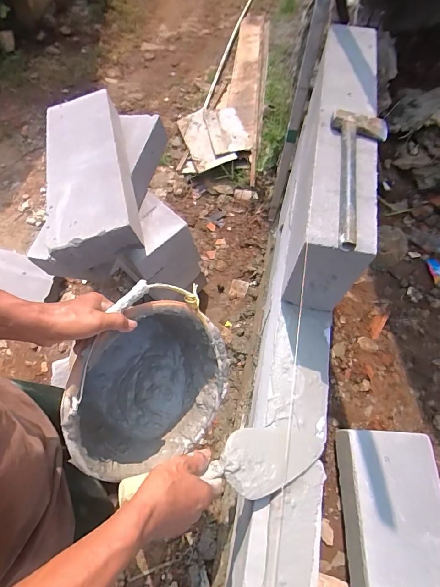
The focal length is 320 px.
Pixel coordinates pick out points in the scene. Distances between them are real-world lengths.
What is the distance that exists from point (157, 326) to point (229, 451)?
28.1 cm

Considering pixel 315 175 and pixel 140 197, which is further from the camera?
pixel 140 197

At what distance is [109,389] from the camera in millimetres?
599

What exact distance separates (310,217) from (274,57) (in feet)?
7.92

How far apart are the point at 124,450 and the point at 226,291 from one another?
858 millimetres

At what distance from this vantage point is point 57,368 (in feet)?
3.71

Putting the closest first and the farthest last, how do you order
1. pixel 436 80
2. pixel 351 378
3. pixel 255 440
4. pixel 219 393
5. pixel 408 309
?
1. pixel 255 440
2. pixel 219 393
3. pixel 351 378
4. pixel 408 309
5. pixel 436 80

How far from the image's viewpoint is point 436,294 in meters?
1.06

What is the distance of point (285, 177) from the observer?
130.3 centimetres

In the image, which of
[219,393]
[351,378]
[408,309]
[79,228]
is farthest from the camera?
[408,309]

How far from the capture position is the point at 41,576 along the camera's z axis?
0.26m

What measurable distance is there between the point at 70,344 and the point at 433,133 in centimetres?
160.9

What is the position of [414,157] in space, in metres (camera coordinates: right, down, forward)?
(0.775, -0.545, 1.273)

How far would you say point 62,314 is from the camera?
37.7 cm

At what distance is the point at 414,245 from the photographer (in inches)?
45.57

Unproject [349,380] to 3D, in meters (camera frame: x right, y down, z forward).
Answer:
(0.386, 0.259, 0.946)

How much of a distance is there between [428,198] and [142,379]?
4.176 ft

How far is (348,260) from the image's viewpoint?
45.7cm

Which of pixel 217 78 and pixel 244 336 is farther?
pixel 217 78

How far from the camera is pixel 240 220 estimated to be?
1.48 meters

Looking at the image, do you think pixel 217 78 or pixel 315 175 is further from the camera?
pixel 217 78

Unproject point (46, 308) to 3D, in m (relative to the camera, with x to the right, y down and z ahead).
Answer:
(-0.204, 0.018, 0.373)

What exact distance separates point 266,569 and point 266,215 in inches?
49.47
